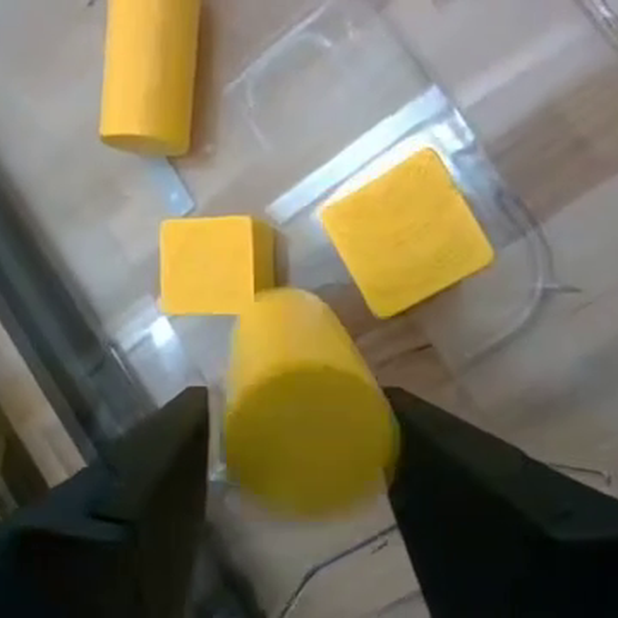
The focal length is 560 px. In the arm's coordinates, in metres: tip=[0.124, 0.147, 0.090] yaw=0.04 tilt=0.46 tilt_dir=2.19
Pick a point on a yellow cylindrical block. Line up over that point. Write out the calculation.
Yellow cylindrical block: at (134, 71)
Going straight down, the gripper lands at: (296, 410)
Offset right in the image ≈ -0.062 m
Offset up in the image ≈ 0.101 m
Image right, in the arm's axes = (cos(yaw), sin(yaw)) = (cos(0.04), sin(0.04)) = (0.999, 0.040)
Image up, in the arm's axes = (-sin(yaw), cos(yaw)) = (-0.040, 0.999)
Move = offset right * image right + offset up * image up = -0.062 * (0.999, 0.040) + 0.101 * (-0.040, 0.999) = (-0.066, 0.098) m
Target = tip + move = (0.124, 0.147) + (-0.066, 0.098) = (0.058, 0.245) m
Length of the move = sqrt((-0.066)^2 + 0.098^2) = 0.118 m
Lined up already (within 0.02 m)? 0.118 >= 0.02, so no
